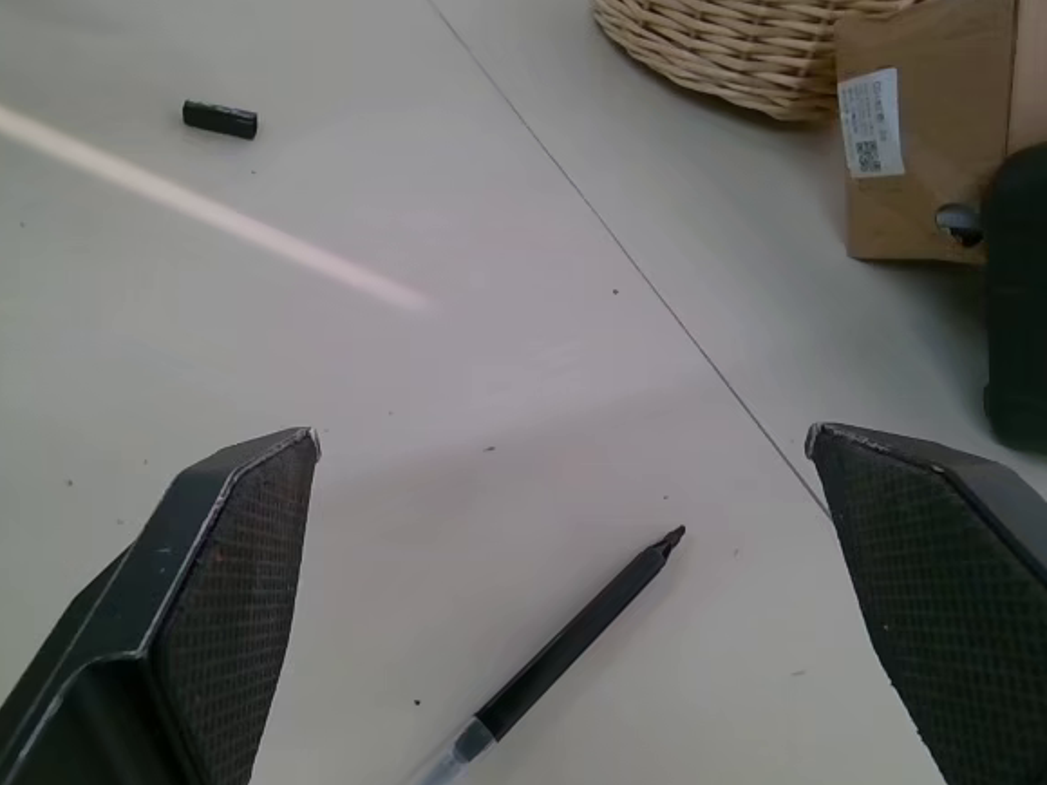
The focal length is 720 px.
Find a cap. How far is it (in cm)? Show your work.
Position in the image: (221, 116)
Endpoints: (183, 112), (258, 127)
Apparent size = √((258 − 183)² + (127 − 112)²) = 76 px
True size ≈ 3.3 cm
Distance from the camera = focal length × true size ÷ apparent size = 720 × 3.3 ÷ 76 = 31.3 cm
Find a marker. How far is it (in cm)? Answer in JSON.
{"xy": [561, 652], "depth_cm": 21.9}
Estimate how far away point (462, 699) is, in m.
0.210
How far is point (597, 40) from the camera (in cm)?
46.9
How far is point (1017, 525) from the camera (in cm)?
6.6
